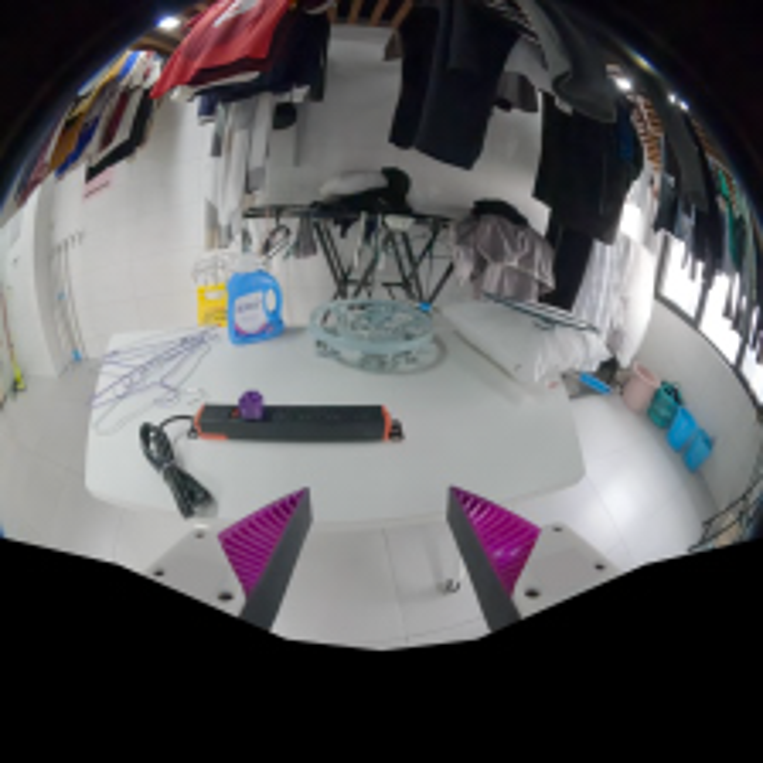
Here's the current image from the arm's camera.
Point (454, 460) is 0.00 meters above the work surface.
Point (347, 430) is 0.03 meters above the work surface.
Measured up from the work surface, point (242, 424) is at 0.04 meters.
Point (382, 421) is 0.04 meters above the work surface.
